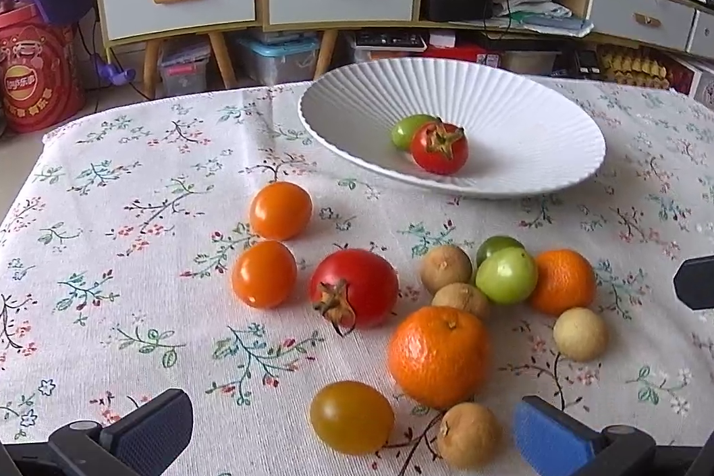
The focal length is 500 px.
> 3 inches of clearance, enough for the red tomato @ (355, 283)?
yep
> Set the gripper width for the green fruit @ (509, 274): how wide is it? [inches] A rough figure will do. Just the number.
1
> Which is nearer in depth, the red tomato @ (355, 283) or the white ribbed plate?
red tomato
